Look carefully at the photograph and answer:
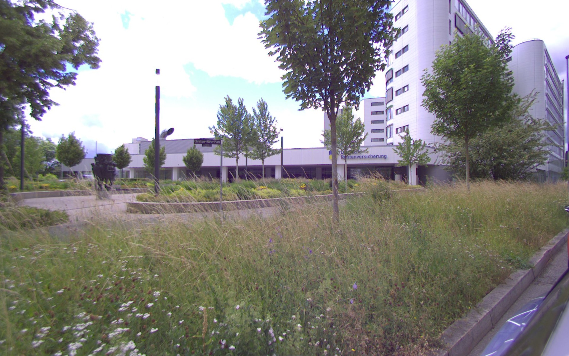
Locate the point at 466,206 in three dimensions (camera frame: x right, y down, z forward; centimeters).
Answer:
(453, 74, 720)

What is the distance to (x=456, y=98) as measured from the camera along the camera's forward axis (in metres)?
11.2

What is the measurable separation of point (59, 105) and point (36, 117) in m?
1.03

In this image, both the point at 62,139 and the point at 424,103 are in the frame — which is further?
the point at 62,139

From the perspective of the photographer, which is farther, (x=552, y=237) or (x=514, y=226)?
(x=552, y=237)

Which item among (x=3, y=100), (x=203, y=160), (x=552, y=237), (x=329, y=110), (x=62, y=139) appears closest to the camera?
(x=329, y=110)

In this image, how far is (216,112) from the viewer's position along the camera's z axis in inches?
844

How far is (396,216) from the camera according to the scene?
23.6 feet

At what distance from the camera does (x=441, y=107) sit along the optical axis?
12.0 metres

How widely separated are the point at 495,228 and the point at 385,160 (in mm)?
36095

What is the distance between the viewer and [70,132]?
31.4 metres

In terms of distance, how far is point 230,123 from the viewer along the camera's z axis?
66.3 ft

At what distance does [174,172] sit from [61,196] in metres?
28.4

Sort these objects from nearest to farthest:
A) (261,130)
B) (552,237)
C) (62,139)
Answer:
(552,237) → (261,130) → (62,139)

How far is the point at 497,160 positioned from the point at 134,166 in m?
54.7

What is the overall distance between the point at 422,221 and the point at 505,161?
15263mm

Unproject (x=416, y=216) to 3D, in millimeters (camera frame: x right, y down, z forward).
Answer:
(3180, 952, 6908)

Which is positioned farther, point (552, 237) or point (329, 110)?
point (552, 237)

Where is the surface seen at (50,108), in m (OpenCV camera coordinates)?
(-8.93, -2.45, 11.42)

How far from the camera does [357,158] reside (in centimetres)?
4210

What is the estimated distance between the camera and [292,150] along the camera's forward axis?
45166mm

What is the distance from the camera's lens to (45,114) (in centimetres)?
1112

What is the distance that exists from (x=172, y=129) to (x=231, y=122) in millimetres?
51089
